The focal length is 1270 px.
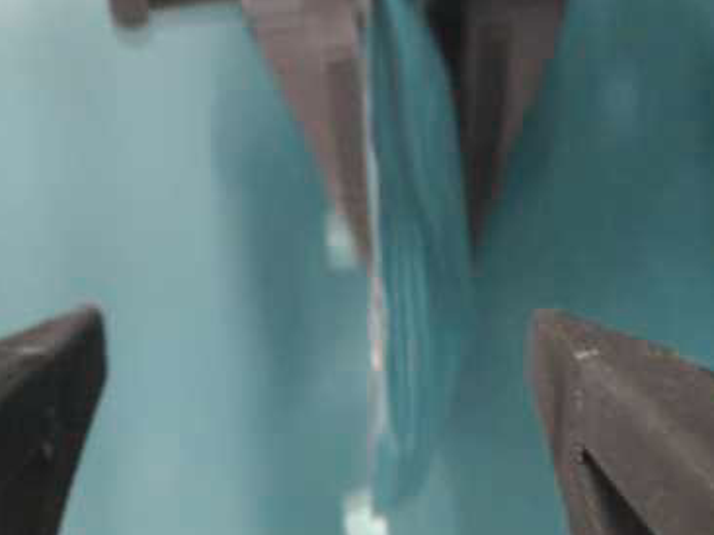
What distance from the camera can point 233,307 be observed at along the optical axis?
0.385 m

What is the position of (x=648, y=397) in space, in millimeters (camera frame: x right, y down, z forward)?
(26, 12, 113)

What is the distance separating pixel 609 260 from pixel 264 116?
11.3 centimetres

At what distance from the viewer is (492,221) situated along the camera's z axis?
0.385 metres

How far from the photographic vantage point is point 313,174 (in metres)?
0.387

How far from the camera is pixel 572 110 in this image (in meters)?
0.387

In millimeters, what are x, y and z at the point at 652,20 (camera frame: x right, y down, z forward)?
(89, -75, 388)

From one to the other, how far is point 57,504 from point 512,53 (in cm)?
21.5

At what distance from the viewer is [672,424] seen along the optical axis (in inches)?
4.19

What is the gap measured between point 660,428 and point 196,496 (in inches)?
11.41

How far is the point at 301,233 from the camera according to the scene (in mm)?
386

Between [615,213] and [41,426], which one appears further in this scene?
[615,213]

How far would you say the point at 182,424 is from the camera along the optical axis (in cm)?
38.3

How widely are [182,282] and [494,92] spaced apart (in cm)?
11.7

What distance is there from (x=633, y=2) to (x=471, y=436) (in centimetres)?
14.0

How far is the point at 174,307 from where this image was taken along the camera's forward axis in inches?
15.18

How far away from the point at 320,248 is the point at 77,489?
0.104 meters

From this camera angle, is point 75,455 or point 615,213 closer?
point 75,455

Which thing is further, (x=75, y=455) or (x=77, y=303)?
(x=77, y=303)

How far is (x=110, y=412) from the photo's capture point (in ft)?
1.258

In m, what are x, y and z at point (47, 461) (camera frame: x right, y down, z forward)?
(-0.033, 0.021, 0.135)
